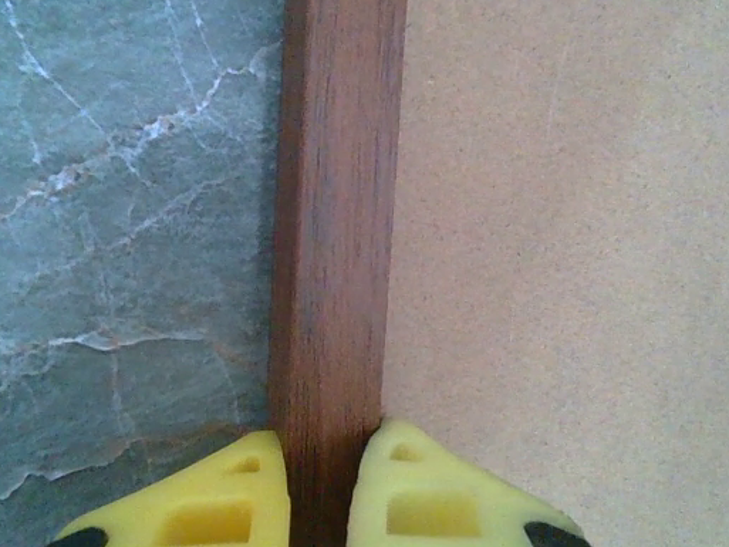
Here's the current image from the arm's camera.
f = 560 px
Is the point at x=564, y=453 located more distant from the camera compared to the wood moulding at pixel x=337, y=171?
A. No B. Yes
B
